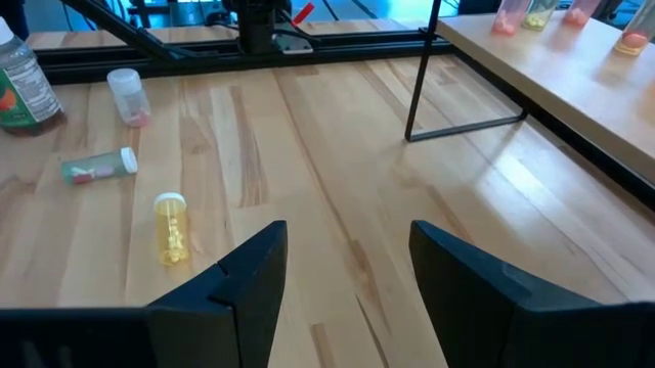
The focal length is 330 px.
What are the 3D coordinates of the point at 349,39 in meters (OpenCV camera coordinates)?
(0.043, -0.251, 0.589)

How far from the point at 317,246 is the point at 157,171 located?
0.193 meters

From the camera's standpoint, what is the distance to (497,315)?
0.064 metres

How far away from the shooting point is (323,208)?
0.334 meters

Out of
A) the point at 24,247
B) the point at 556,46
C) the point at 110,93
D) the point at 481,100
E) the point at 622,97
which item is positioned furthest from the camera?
the point at 481,100

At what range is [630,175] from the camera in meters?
0.392

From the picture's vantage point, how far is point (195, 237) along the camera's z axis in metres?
0.298

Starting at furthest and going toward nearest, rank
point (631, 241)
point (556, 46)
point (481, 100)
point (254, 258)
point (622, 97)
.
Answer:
point (481, 100), point (631, 241), point (556, 46), point (622, 97), point (254, 258)

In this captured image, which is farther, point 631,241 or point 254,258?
point 631,241

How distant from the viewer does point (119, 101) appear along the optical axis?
37.8 cm

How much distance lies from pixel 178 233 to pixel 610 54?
0.424 m

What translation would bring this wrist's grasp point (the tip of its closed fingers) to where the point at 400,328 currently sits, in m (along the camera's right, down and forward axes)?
(0.047, 0.096, 0.144)

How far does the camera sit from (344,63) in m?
0.562

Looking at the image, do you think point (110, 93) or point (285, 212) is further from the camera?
point (110, 93)

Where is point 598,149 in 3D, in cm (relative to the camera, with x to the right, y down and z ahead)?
(34.9, -3.9, 42.0)

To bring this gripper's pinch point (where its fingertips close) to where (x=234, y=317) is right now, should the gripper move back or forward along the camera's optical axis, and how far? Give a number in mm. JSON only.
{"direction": "back", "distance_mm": 52}

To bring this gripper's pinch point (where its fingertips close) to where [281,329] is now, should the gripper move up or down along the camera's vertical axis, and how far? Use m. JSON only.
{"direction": "down", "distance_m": 0.093}

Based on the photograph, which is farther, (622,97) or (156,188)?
(156,188)

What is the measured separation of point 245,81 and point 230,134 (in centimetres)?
13.0

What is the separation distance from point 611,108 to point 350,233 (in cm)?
21.9

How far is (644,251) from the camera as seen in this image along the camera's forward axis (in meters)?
0.323

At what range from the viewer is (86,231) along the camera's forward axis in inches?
11.51

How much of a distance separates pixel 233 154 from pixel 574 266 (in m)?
0.362

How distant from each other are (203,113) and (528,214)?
1.319 ft

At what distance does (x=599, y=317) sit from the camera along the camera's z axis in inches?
1.72

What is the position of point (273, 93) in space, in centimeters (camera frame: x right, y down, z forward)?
(-7.4, -12.5, 48.0)

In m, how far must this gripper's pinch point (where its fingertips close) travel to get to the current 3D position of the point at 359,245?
0.201
